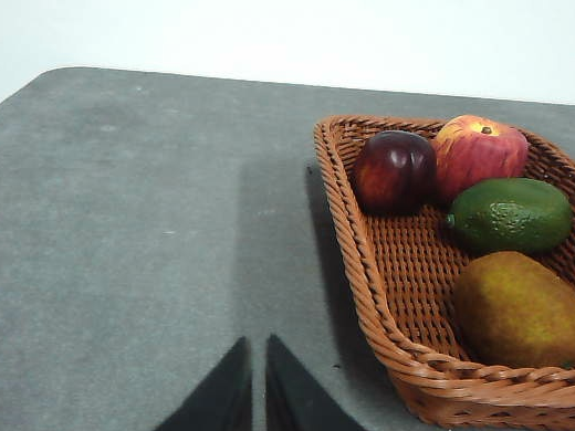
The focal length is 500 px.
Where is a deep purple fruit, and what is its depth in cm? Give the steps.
Position in the image: (396, 171)
Edge pixels: (353, 172), (436, 172)
Size in pixels = 436 - 353 = 83 px
Actual size ≈ 6.1 cm
Depth = focal length · actual size / size in pixels = 500 · 6.1 / 83 = 36.7 cm
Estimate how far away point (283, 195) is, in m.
0.434
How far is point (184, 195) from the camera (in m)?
0.421
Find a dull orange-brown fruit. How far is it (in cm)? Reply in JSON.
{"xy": [522, 308], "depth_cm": 24.6}
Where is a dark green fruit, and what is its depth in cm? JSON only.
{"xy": [510, 216], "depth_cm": 32.8}
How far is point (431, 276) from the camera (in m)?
0.334
